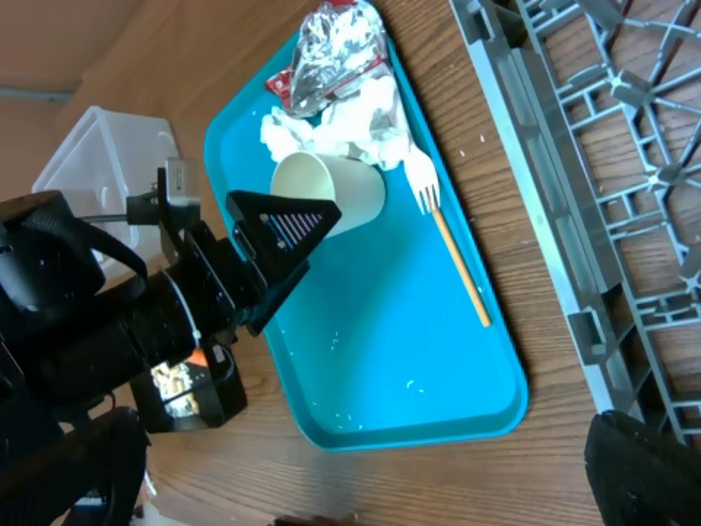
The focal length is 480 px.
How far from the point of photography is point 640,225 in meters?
0.300

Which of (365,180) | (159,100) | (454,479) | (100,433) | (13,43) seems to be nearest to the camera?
(100,433)

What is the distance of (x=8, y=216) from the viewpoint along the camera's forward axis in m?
0.236

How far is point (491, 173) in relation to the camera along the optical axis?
371 millimetres

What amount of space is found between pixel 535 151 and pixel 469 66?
13.6 centimetres

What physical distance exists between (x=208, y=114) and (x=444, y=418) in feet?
1.498

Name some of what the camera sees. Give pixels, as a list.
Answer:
- cup [327, 193]

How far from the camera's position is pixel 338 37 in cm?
39.7

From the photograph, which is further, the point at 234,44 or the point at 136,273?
the point at 234,44

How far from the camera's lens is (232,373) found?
0.654 m

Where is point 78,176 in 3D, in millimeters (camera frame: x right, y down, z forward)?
(-426, -136, 751)

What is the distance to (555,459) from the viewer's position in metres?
0.379

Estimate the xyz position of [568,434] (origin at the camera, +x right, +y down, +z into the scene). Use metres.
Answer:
(0.173, 0.136, 0.368)

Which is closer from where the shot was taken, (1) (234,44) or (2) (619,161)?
(2) (619,161)

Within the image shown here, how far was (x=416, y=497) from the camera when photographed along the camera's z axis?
48.5 cm

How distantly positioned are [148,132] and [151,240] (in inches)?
6.51

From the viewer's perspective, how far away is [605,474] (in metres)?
0.088

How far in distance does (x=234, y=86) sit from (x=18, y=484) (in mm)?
555
